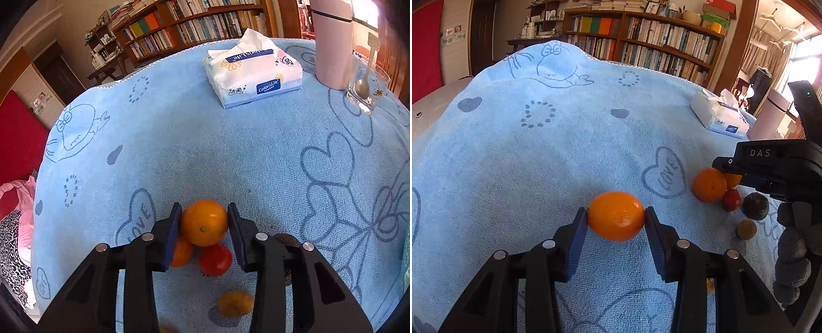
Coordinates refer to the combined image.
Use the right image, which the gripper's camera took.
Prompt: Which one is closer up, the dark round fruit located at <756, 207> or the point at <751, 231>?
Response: The point at <751, 231>.

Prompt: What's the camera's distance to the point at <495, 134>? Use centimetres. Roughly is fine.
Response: 16 centimetres.

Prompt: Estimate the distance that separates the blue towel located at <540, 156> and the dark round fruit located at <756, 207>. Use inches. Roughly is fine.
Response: 11 inches.

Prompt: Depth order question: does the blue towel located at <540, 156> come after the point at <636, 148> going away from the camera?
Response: No.

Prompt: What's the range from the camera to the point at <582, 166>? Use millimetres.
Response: 175 millimetres.

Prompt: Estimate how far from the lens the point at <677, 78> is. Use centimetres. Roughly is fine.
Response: 41 centimetres.

